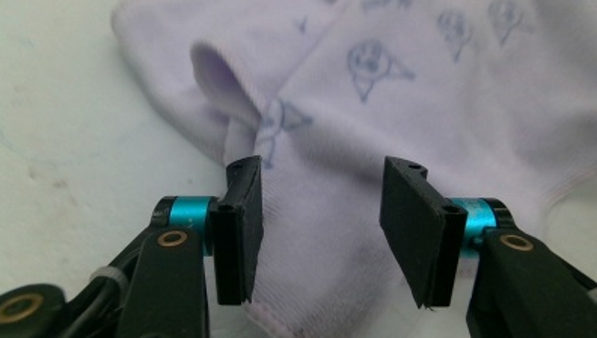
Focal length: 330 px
Estimate depth: the point at column 358, row 14. Measure in meters.
0.163
Pick the farther one: the point at column 171, row 142 or the point at column 303, row 124.
point at column 171, row 142
quick q: the point at column 456, row 70 under 0.07 m from the cam?
Nope.
camera to the point at column 266, row 21 distance pls
Measure in meters.
0.202
